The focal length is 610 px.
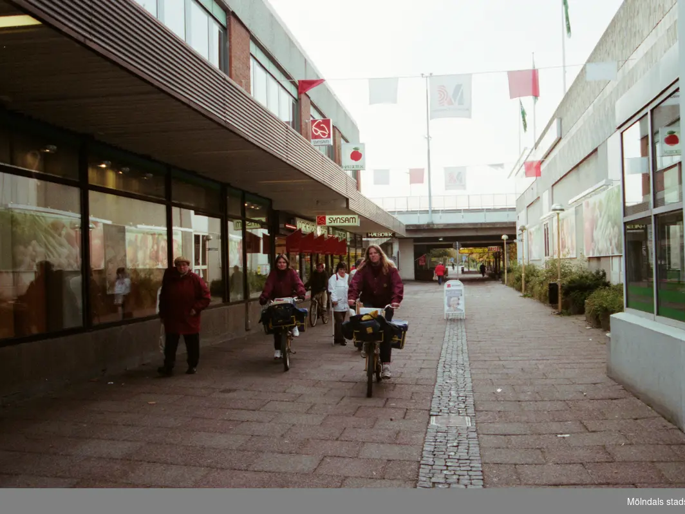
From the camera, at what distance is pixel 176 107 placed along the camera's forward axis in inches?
273

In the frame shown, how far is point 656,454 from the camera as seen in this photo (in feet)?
15.0

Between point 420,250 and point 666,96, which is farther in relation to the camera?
point 420,250

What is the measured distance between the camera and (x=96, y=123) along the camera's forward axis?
7.68m

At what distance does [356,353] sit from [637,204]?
5266mm

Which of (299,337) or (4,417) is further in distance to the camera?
(299,337)

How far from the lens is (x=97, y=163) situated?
347 inches

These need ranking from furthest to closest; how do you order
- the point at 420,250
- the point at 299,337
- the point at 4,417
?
the point at 420,250 → the point at 299,337 → the point at 4,417

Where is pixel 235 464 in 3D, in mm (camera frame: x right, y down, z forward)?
(-799, 1556, 4574)

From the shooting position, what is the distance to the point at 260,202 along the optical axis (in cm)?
1597

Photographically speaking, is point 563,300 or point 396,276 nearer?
point 396,276

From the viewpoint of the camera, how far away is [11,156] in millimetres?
7173

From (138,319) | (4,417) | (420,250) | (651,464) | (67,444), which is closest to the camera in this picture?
(651,464)

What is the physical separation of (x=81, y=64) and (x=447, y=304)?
12.5 metres

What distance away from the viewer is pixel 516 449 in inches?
193

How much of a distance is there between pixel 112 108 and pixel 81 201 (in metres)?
1.94

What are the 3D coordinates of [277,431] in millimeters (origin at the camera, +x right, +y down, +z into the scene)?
(-589, 1570, 5499)

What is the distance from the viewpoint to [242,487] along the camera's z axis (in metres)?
4.10

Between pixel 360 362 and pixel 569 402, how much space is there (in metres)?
3.64

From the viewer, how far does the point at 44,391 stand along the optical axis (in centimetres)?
720

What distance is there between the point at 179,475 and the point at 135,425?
1.61m

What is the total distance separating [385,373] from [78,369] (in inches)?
156

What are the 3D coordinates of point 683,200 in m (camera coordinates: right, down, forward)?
(2.90, -0.48, 5.18)
